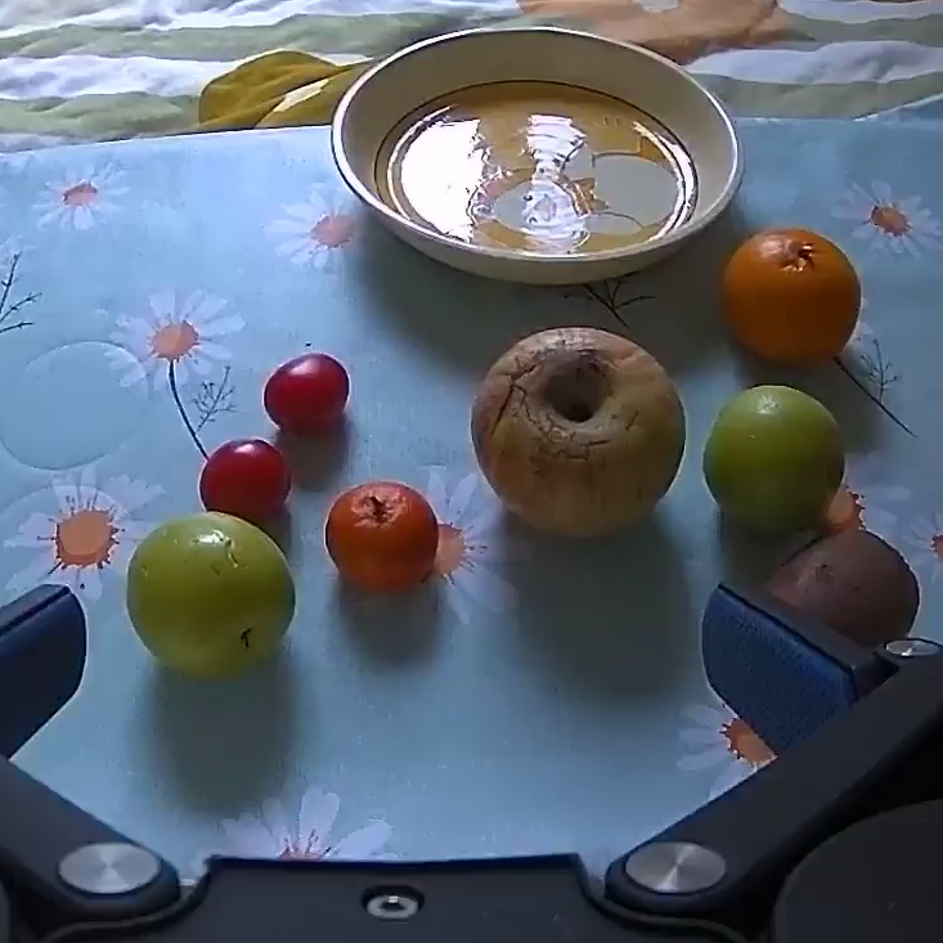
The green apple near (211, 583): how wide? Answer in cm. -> Close to 5.3cm.
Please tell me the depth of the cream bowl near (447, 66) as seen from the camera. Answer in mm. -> It's about 515mm away.
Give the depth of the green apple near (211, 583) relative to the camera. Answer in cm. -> Looks like 28.7cm.
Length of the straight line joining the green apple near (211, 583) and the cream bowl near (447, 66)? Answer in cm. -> roughly 33.9cm
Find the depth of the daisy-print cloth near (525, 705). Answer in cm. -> Depth: 30.2cm.
